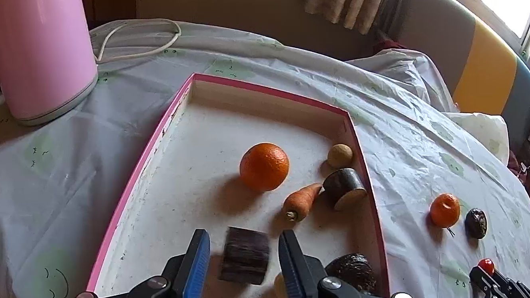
If the camera were pointing due south, would the dark purple chunk be west or east of the dark fruit located at (351, 269)? east
Starting at the dark purple chunk in the picture, which horizontal direction leads toward the dark fruit located at (351, 269), right or left? right
Which side of centre, right or left, is the only one the part of the pink-rimmed tray located at (147, 171) is absent from? right
